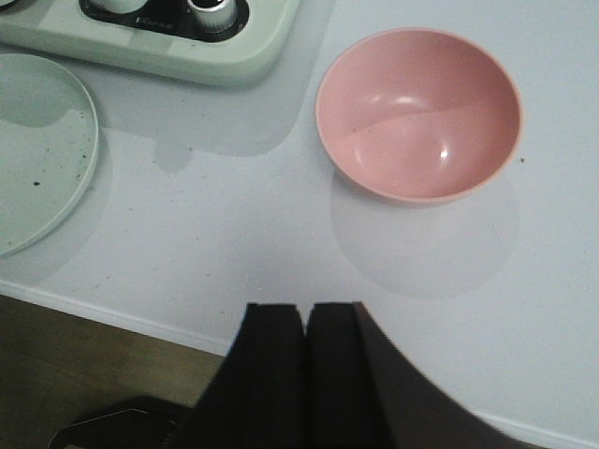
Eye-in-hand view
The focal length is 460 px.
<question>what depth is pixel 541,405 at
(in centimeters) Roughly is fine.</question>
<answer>Roughly 29 cm</answer>
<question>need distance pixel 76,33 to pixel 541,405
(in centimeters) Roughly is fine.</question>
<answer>Roughly 41 cm</answer>
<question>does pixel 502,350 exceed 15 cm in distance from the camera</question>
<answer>Yes</answer>
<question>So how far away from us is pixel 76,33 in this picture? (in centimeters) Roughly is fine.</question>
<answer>Roughly 35 cm</answer>
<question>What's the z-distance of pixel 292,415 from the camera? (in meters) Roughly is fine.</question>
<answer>Roughly 0.07 m</answer>
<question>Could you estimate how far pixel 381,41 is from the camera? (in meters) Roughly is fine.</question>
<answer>Roughly 0.34 m</answer>
